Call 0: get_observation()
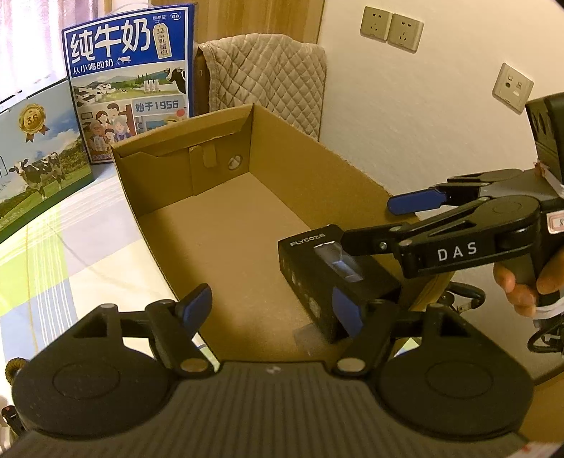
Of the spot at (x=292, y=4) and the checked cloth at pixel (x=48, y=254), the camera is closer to the checked cloth at pixel (x=48, y=254).
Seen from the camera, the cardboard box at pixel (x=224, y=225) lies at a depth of 0.365 metres.
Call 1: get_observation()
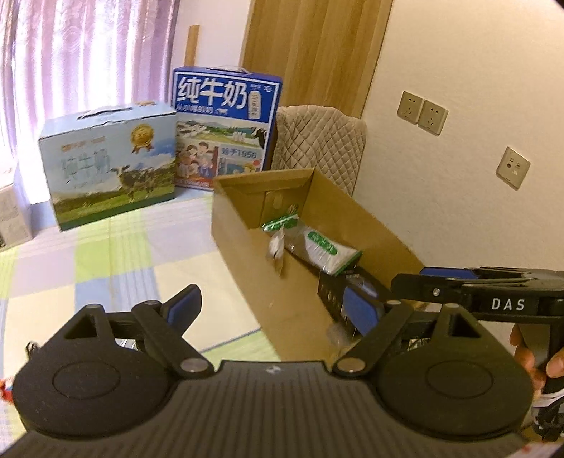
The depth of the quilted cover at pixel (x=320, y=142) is 0.776 metres.
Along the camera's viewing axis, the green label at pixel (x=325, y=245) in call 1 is 0.455 metres out.
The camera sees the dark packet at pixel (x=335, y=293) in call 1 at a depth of 0.390 metres.
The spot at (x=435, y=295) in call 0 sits 0.187 metres from the camera.
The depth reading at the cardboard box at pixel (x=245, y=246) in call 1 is 0.350 metres.
